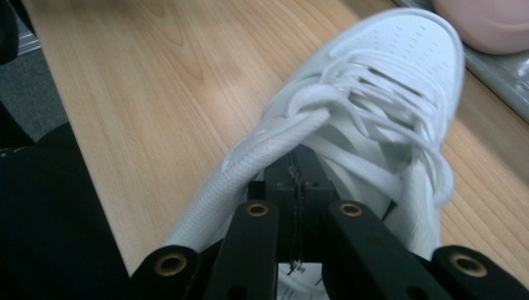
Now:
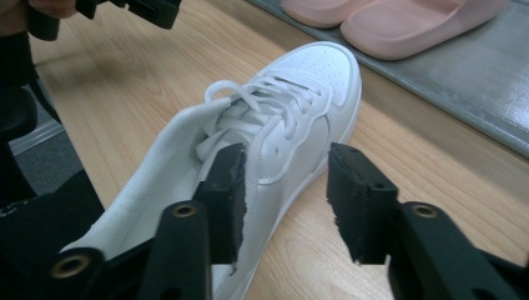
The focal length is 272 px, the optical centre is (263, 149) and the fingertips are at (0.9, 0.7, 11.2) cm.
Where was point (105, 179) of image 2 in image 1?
[102, 156]
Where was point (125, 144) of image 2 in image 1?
[130, 110]
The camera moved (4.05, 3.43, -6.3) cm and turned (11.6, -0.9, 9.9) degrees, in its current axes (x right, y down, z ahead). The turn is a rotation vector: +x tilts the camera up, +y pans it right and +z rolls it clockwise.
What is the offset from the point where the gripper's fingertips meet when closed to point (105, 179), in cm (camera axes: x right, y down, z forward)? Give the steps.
Match in image 1: (102, 156)
Lens distortion: small
Corrected for the turn = (102, 156) rotated by (-11.6, 0.9, -9.9) degrees = (110, 240)
Disparity in y = 240 - 179 = 61 px
Pixels from centre = 240 - 149 = 91 px
Depth = (focal length * move down - pixels from centre * move ahead) / disparity = (272 * 3.43 - 91 * (-6.3)) / 61 = (932.96 - (-573.3)) / 61 = 1506.26 / 61 = 24.7 cm
Right of the camera: about -14.5 cm
Down from the camera: about 2.7 cm
From the fingertips = (right, down, depth) - fingertips = (-14.5, 2.7, 24.7) - (0.9, 0.7, 11.2) = (-15.4, 2.0, 13.5) cm
Would closing now pinch that exact spot? no
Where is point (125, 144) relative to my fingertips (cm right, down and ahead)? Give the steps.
Match in image 1: (130, 110)
Lens distortion: small
Corrected for the turn = (130, 110) rotated by (-11.6, 0.9, -9.9) degrees = (135, 188)
Disparity in y = 188 - 144 = 44 px
Pixels from centre = 188 - 149 = 39 px
Depth = (focal length * move down - pixels from centre * move ahead) / disparity = (272 * 3.43 - 39 * (-6.3)) / 44 = (932.96 - (-245.7)) / 44 = 1178.66 / 44 = 26.8 cm
Right of the camera = (x - centre x) * depth / focal length = (125 - 263) * 26.8 / 272 = -13.6 cm
Down from the camera = (y - centre y) * depth / focal length = (144 - 149) * 26.8 / 272 = -0.5 cm
From the fingertips = (right, down, depth) - fingertips = (-13.6, -0.5, 26.8) - (0.9, 0.7, 11.2) = (-14.5, -1.2, 15.6) cm
Would closing now pinch that exact spot? no
